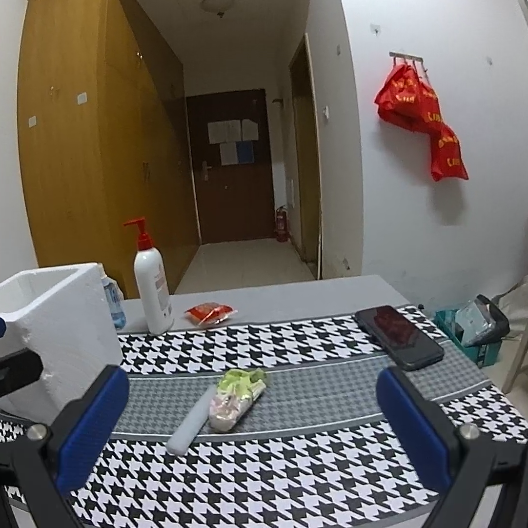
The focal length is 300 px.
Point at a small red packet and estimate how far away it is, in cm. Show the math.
Location: (210, 314)
Endpoints: (187, 318), (233, 309)
Size in pixels = √((233 − 187)² + (318 − 309)²) = 47 px
Real size ≈ 8.4 cm
Depth = focal length × real size / size in pixels = 300 × 8.4 / 47 = 53.6 cm
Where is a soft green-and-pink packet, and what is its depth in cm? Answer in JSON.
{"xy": [235, 399], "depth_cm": 30.1}
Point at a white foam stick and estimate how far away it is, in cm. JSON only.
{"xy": [192, 421], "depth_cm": 29.8}
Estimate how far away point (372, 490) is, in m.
0.203
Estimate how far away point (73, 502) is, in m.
0.193
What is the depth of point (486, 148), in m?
1.173
